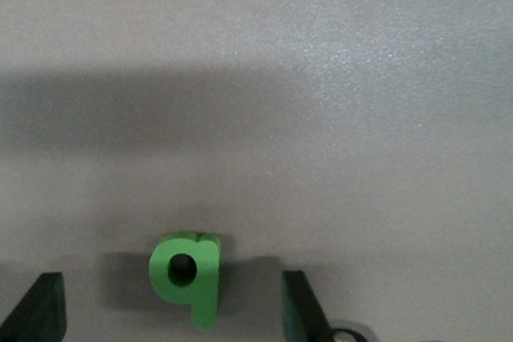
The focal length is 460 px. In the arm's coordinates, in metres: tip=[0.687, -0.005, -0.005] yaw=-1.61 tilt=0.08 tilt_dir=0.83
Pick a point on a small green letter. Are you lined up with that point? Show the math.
Small green letter: pixel (183, 265)
Going straight down, the gripper lands at: (173, 286)
Error right in the image ≈ 0.004 m
Error up in the image ≈ 0.007 m
Image right, in the arm's axes = (cos(yaw), sin(yaw)) = (cos(-1.61), sin(-1.61)) = (-0.039, -0.999)
Image up, in the arm's axes = (-sin(yaw), cos(yaw)) = (0.999, -0.039)
Move = error right * image right + error up * image up = 0.004 * (-0.039, -0.999) + 0.007 * (0.999, -0.039) = (0.007, -0.004) m
Goal = tip + move = (0.687, -0.005) + (0.007, -0.004) = (0.694, -0.009) m
Length of the move = sqrt(0.007^2 + (-0.004)^2) = 0.008 m
Lined up (within 0.02 m)? 0.008 < 0.02, so yes
